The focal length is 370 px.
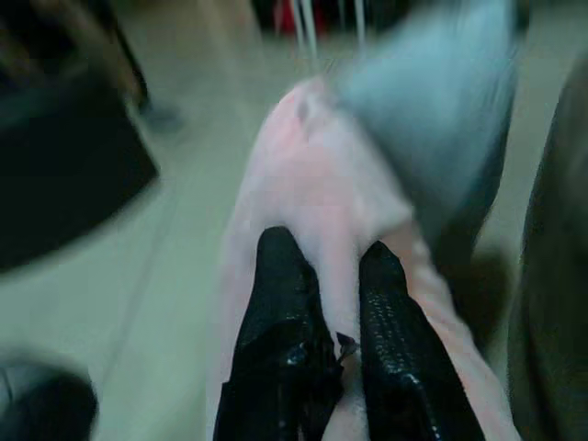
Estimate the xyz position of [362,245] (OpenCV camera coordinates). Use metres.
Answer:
(0.014, 0.006, 0.078)

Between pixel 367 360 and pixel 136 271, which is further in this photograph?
pixel 136 271

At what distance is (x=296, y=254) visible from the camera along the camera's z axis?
73mm

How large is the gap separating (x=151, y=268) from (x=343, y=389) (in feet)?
2.64

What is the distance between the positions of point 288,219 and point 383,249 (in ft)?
0.08

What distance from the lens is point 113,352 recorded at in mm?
670

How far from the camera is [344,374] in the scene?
61 millimetres

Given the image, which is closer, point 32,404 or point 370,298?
point 370,298

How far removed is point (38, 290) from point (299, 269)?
970mm

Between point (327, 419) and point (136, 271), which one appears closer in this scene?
point (327, 419)

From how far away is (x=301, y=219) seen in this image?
0.275 ft

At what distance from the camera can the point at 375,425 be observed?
59mm

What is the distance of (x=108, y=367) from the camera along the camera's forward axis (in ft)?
2.12

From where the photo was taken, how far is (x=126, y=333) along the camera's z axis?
0.70 m

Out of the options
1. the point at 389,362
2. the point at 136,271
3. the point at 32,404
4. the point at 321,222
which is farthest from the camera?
the point at 136,271

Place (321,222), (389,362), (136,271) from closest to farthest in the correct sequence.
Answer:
(389,362) < (321,222) < (136,271)

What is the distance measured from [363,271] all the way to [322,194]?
1.01 inches

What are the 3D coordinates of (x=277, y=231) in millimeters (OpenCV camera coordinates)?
(-4, 3, 80)

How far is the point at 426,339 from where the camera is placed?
0.06 meters

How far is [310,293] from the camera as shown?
2.56 inches

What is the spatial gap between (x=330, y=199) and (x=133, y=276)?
80.1 cm

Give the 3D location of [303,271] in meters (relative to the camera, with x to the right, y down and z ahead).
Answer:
(0.001, 0.010, 0.069)
